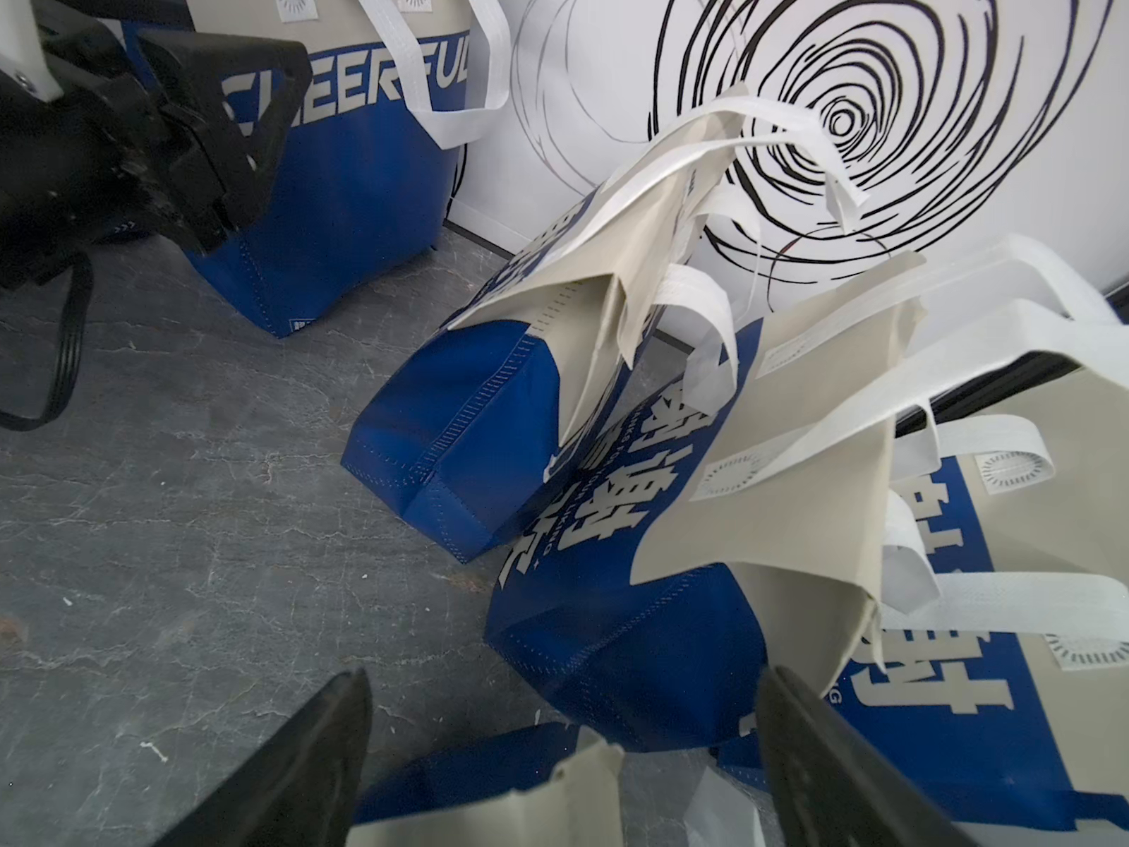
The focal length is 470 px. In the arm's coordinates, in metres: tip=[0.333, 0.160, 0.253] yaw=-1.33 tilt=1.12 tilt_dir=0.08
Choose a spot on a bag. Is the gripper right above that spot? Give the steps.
Bag: pixel (721, 551)
Going straight down, the gripper lands at: (440, 758)
Error right in the image ≈ 0.054 m
Error up in the image ≈ 0.040 m
Image right, in the arm's axes = (cos(yaw), sin(yaw)) = (cos(-1.33), sin(-1.33)) = (0.238, -0.971)
Image up, in the arm's axes = (-sin(yaw), cos(yaw)) = (0.971, 0.238)
Move = error right * image right + error up * image up = 0.054 * (0.238, -0.971) + 0.040 * (0.971, 0.238) = (0.052, -0.043) m
Goal = tip + move = (0.333, 0.160) + (0.052, -0.043) = (0.385, 0.117) m
Distance to move = sqrt(0.052^2 + (-0.043)^2) = 0.067 m
Lined up (within 0.02 m)? 0.067 >= 0.02, so no
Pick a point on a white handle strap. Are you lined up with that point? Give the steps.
White handle strap: pixel (453, 128)
Going straight down, the gripper lands at: (440, 758)
Error right in the image ≈ -0.066 m, after correcting for the viewing angle (in raw pixels, the point is right of the landing spot)
Error up in the image ≈ 0.370 m
Image right, in the arm's axes = (cos(yaw), sin(yaw)) = (cos(-1.33), sin(-1.33)) = (0.238, -0.971)
Image up, in the arm's axes = (-sin(yaw), cos(yaw)) = (0.971, 0.238)
Move = error right * image right + error up * image up = -0.066 * (0.238, -0.971) + 0.370 * (0.971, 0.238) = (0.344, 0.152) m
Goal = tip + move = (0.333, 0.160) + (0.344, 0.152) = (0.677, 0.312) m
Distance to move = sqrt(0.344^2 + 0.152^2) = 0.376 m
Lined up (within 0.02 m)? 0.376 >= 0.02, so no
